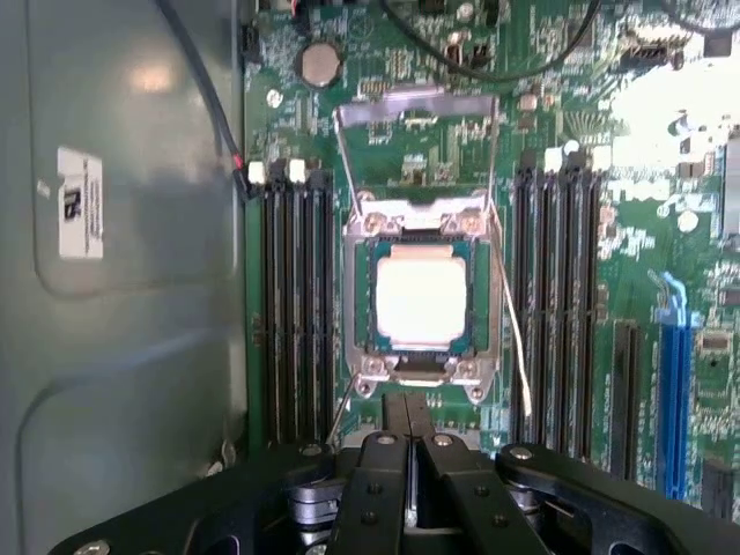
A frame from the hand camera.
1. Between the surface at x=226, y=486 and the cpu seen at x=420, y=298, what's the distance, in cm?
about 14.4 cm
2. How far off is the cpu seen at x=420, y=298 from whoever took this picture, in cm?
about 22.0 cm
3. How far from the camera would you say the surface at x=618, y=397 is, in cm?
about 21.3 cm
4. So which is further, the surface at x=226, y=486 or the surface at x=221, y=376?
the surface at x=221, y=376
